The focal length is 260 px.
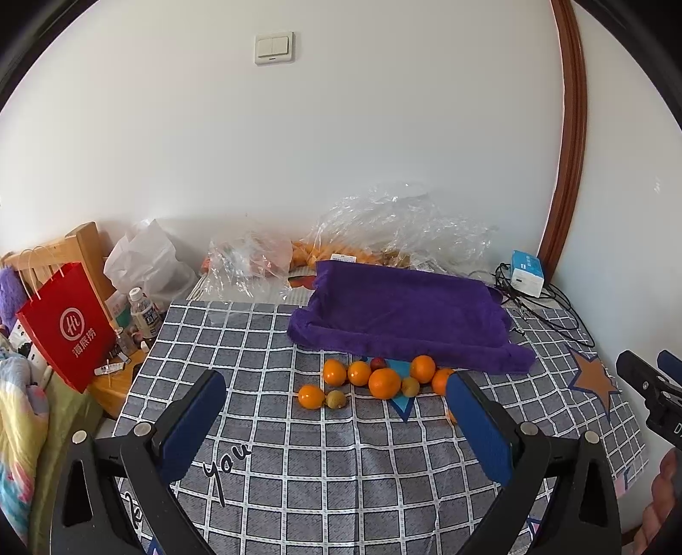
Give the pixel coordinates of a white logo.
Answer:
(68, 326)

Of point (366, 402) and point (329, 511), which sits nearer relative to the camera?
point (329, 511)

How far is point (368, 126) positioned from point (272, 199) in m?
0.28

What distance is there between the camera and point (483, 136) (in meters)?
0.52

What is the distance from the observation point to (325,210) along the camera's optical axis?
0.62m

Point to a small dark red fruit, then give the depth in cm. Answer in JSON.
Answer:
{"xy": [378, 363], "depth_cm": 35.0}

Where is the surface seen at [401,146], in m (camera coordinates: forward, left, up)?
(0.548, -0.139, 0.305)

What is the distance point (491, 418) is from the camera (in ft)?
0.22

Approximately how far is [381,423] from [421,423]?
0.173 feet

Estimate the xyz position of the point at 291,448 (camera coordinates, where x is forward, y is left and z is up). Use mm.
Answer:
(250, 56, -192)

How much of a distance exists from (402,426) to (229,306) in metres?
0.35

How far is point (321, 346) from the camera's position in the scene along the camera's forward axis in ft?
1.27

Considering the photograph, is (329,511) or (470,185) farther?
(470,185)

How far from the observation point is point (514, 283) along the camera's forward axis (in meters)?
0.56

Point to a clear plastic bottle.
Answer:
(142, 315)

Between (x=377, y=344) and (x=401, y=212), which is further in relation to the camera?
(x=401, y=212)

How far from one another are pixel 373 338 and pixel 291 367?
12.3cm

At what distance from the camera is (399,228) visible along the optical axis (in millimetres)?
602

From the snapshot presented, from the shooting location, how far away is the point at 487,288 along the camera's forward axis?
492 mm

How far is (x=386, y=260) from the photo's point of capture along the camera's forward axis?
587 millimetres
